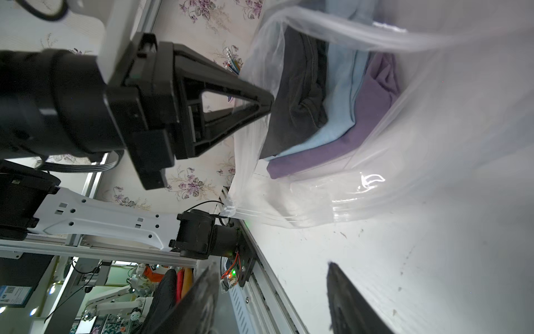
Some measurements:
- Gripper needs to go left or right to reach the light blue garment near 340,124?
Options: left | right
- right
- Up or down, going by the wrist camera, to point the end effector at the light blue garment near 340,124?
Options: down | up
- up
